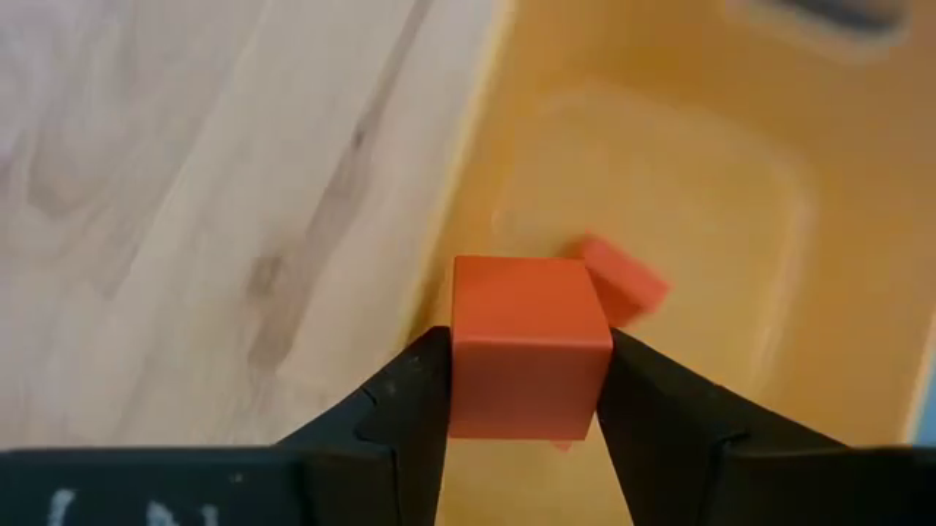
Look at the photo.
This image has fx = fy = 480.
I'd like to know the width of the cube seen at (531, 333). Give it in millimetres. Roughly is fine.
29

